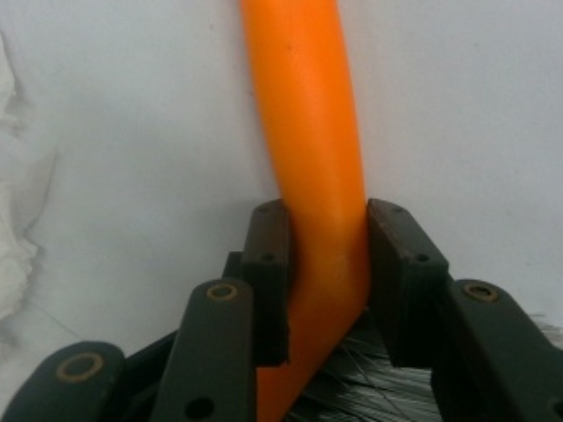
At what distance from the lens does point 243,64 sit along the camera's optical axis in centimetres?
10.6

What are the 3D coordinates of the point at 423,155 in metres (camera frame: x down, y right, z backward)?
(-0.016, 0.040, -0.106)

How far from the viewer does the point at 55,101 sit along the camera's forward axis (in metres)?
0.109

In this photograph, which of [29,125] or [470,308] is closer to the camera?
[470,308]

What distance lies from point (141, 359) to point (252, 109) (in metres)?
0.069

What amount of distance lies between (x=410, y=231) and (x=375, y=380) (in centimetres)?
4.0

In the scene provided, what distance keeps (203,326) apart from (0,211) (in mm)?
83

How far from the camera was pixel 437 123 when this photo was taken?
0.105 m

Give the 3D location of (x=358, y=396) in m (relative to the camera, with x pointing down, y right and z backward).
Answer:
(0.045, 0.019, -0.093)

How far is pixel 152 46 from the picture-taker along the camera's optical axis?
0.351 ft

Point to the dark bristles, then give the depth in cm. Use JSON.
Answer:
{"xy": [361, 377], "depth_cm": 9.2}

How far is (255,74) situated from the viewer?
83 mm

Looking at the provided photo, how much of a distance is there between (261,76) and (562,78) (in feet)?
0.282

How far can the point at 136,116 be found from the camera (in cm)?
10.8

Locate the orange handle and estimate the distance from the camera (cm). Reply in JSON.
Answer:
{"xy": [308, 113], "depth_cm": 8.0}

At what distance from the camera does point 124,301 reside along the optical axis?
0.362 feet

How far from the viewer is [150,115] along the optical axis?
108 millimetres

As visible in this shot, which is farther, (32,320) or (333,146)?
(32,320)

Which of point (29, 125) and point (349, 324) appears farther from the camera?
point (29, 125)
